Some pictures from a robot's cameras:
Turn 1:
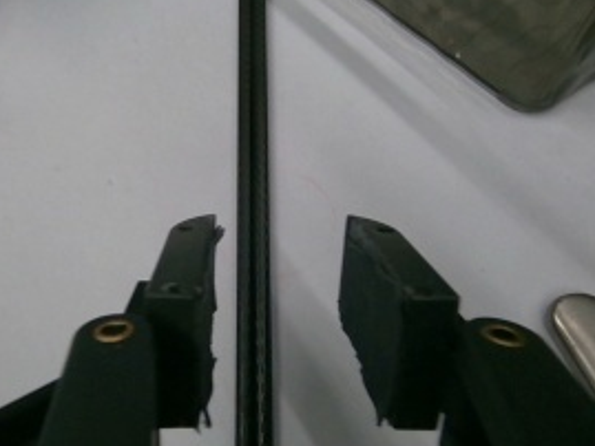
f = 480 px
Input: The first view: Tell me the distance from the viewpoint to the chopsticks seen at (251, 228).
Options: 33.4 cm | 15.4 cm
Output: 15.4 cm
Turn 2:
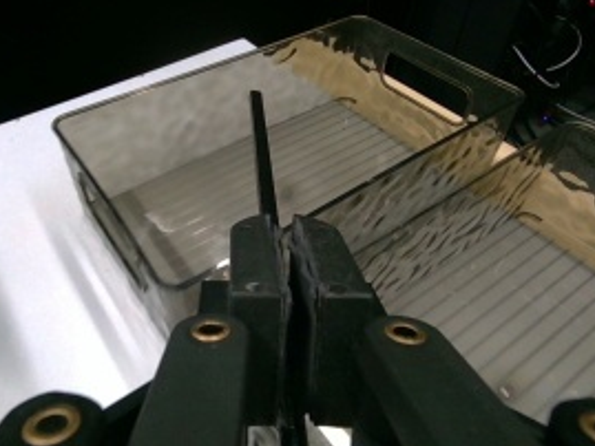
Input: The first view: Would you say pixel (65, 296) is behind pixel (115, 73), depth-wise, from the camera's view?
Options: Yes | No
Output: No
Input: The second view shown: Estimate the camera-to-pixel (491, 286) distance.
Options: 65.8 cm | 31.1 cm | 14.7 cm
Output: 31.1 cm
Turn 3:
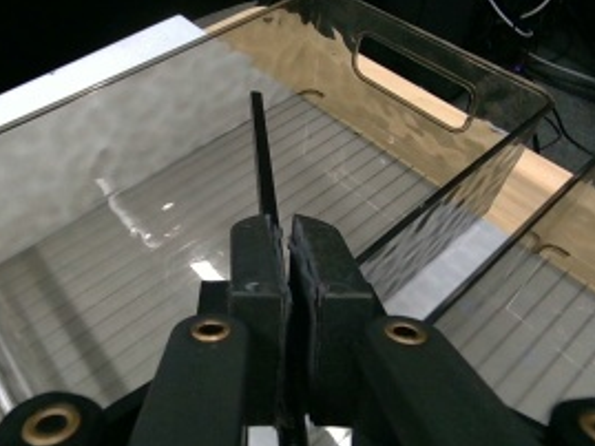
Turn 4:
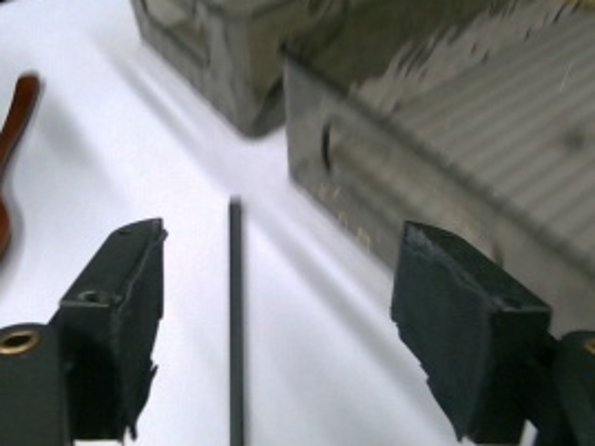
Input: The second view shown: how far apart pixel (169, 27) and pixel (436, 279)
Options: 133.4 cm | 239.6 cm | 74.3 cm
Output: 74.3 cm
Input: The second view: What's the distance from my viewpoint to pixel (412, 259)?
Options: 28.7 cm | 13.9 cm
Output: 28.7 cm
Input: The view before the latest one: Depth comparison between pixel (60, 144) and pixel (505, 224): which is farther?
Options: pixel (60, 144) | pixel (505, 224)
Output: pixel (505, 224)
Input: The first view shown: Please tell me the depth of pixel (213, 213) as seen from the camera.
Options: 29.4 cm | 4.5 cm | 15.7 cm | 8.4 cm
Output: 15.7 cm
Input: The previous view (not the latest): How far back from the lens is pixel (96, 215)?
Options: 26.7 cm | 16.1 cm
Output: 26.7 cm
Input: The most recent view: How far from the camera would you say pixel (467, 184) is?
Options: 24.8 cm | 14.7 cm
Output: 14.7 cm
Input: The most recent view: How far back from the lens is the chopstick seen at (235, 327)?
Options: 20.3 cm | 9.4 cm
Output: 20.3 cm
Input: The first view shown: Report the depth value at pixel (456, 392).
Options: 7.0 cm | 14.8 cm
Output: 7.0 cm
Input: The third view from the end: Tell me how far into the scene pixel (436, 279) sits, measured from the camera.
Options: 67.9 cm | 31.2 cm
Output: 31.2 cm
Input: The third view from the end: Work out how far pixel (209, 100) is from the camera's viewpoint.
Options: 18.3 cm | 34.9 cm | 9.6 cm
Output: 34.9 cm
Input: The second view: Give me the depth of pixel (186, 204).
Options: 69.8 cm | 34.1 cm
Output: 34.1 cm
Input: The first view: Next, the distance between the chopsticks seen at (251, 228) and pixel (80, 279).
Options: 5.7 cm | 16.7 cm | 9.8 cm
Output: 5.7 cm
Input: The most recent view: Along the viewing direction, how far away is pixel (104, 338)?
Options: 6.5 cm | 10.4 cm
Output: 6.5 cm
